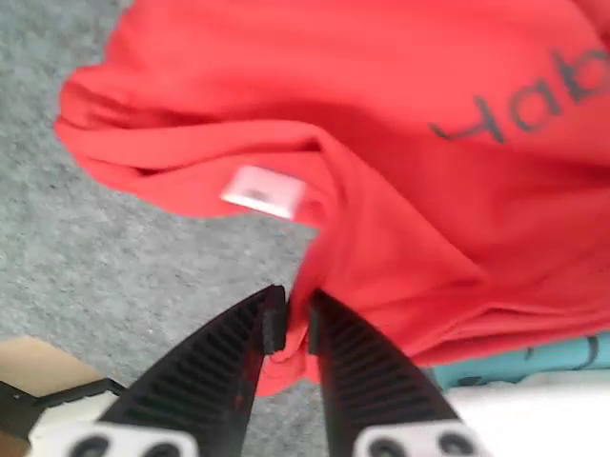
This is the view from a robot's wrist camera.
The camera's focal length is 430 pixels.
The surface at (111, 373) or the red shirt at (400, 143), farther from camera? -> The surface at (111, 373)
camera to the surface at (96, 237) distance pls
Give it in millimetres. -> About 191 millimetres
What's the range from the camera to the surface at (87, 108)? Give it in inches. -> About 4.6 inches
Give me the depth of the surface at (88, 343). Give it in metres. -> About 0.218 metres
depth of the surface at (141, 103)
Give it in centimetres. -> About 12.1 centimetres
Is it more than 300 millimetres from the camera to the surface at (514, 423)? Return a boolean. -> False
